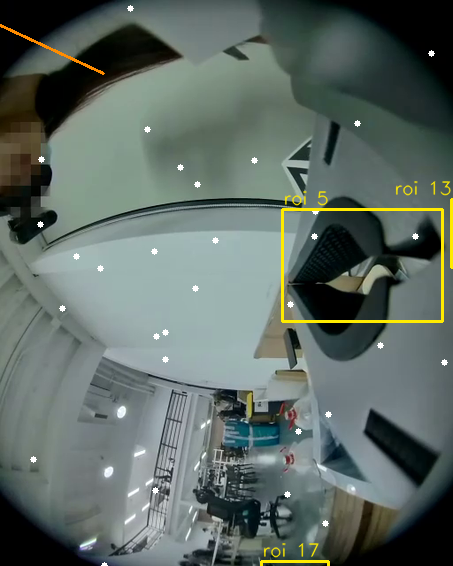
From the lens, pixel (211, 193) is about 15 in away.
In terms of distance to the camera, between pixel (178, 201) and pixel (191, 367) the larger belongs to pixel (191, 367).
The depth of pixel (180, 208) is 16 in.
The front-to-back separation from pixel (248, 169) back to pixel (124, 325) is 16 in.
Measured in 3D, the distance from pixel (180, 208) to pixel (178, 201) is 1 in.
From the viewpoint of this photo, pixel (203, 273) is 13 in away.
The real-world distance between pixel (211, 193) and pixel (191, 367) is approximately 53 in.
